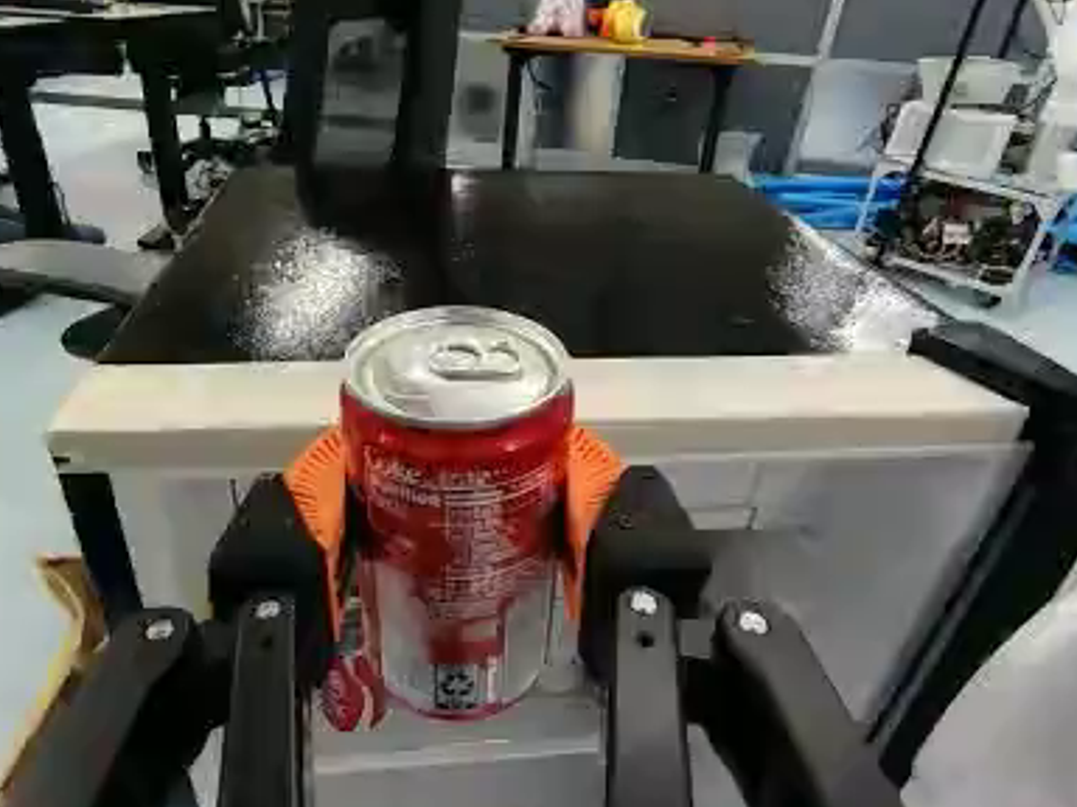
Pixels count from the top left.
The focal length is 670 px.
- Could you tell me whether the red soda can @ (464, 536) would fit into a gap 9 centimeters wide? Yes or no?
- Yes
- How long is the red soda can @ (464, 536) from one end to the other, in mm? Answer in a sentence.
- At its longest, the red soda can @ (464, 536) measures roughly 111 millimeters.
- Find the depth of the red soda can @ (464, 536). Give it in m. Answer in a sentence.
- From where the picture was taken, the red soda can @ (464, 536) is about 0.155 meters away.
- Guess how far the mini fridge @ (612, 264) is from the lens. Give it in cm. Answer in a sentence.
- Seen from the camera, the mini fridge @ (612, 264) lies at a depth of 44.3 centimeters.
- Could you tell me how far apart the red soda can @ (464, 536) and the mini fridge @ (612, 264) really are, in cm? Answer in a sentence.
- The estimated distance from the mini fridge @ (612, 264) to the red soda can @ (464, 536) is 31.9 centimeters.
